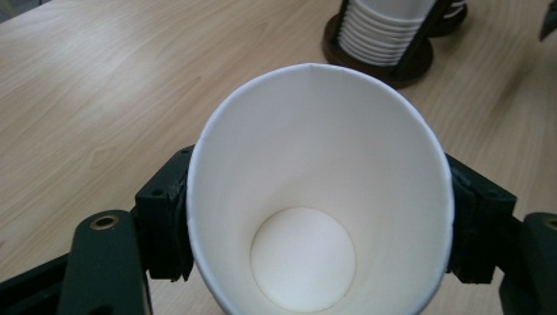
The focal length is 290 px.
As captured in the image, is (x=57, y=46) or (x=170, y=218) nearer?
(x=170, y=218)

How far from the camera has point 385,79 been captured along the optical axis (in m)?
0.249

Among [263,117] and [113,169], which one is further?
[113,169]

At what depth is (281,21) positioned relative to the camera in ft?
0.978

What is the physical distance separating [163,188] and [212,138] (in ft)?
0.058

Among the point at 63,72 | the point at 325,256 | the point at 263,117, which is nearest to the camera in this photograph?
the point at 263,117

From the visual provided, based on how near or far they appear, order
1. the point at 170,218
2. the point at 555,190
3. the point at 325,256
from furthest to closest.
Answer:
the point at 555,190
the point at 325,256
the point at 170,218

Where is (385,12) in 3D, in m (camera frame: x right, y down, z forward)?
(0.083, -0.110, 0.216)

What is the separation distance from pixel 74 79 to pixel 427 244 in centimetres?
28.3

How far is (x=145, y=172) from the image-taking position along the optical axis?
0.201 m

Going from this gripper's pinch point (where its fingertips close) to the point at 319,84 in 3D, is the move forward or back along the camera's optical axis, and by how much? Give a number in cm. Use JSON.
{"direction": "back", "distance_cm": 2.6}

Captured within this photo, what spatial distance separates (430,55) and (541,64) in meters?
0.131

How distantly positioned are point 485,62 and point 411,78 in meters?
0.103

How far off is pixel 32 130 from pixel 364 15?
27.0 centimetres

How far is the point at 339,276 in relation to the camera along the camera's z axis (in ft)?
0.374

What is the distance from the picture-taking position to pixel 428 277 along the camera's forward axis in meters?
0.064

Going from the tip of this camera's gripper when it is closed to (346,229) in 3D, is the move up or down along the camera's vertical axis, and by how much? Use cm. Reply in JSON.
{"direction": "down", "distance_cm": 2.5}

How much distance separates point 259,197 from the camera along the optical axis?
115mm

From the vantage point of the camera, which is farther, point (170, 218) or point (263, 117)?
point (263, 117)

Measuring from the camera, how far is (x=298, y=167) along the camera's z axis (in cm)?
11.0

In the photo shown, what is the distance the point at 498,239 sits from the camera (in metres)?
0.069

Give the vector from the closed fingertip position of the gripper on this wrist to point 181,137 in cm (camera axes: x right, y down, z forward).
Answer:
(-8.4, -2.2, 10.5)

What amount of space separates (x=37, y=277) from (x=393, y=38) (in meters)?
0.253

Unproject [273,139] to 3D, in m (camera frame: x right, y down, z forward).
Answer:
(-0.001, -0.006, 0.095)

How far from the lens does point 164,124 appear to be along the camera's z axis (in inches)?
8.77

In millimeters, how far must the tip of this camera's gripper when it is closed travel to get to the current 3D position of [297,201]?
26

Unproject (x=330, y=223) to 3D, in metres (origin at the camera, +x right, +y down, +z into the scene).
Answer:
(0.024, 0.031, 0.130)
